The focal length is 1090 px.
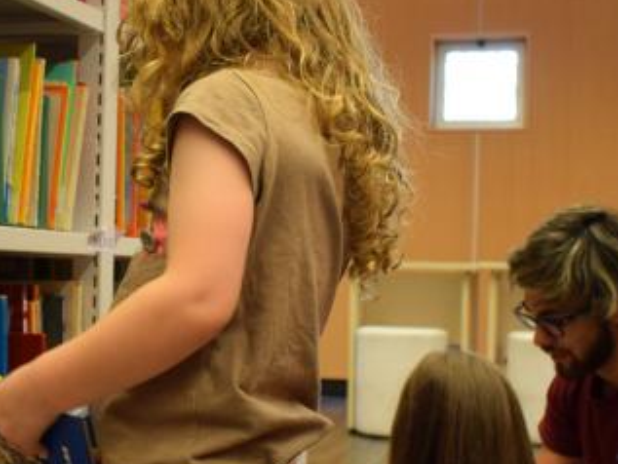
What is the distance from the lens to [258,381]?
3.29 ft

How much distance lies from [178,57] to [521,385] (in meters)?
4.17

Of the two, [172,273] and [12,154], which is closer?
[172,273]

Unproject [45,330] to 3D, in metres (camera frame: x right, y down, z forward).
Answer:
(-0.40, 0.15, 1.63)

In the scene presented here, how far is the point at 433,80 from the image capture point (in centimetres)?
653

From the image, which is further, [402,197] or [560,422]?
[560,422]

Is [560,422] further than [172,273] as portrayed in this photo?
Yes

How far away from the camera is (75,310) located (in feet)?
5.43

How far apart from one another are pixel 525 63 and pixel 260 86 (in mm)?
5639

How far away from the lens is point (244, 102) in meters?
0.97

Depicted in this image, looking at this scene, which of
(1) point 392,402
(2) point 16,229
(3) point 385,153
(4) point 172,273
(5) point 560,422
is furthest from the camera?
(1) point 392,402

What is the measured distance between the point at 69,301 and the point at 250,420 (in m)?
0.74

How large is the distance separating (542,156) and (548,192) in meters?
0.21

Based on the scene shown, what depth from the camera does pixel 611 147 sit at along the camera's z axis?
6.34m

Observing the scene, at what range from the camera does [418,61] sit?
654cm

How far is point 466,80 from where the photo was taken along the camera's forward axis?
654 cm

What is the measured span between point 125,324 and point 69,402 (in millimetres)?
100

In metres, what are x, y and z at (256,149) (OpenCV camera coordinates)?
(-0.05, -0.07, 0.95)

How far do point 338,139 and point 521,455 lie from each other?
0.63 meters

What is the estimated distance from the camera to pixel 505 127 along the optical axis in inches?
254

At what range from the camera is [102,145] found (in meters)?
1.64

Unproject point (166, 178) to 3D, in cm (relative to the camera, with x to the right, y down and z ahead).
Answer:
(-14, -5, 105)

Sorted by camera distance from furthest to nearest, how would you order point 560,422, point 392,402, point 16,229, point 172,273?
point 392,402 → point 560,422 → point 16,229 → point 172,273
